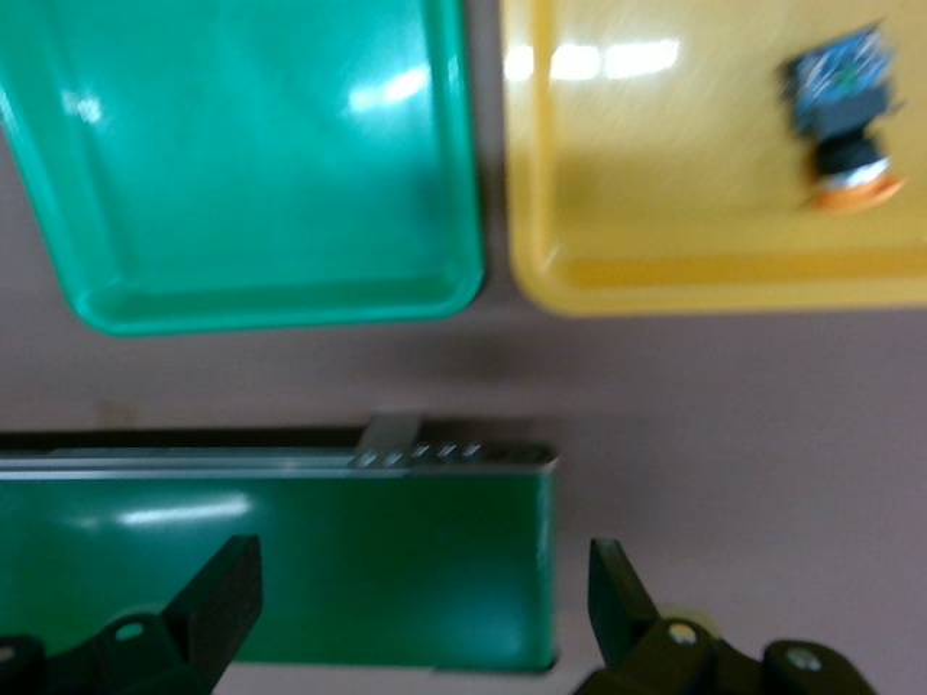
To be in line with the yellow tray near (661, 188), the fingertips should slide five inches right.
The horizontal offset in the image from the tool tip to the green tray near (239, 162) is five inches left.
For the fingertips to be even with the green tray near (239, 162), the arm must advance seven inches.
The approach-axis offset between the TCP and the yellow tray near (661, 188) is six inches.
